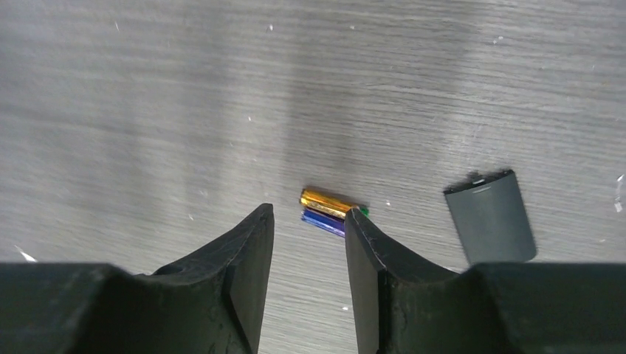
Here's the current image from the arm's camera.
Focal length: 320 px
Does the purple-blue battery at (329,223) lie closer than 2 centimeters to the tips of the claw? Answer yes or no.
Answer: no
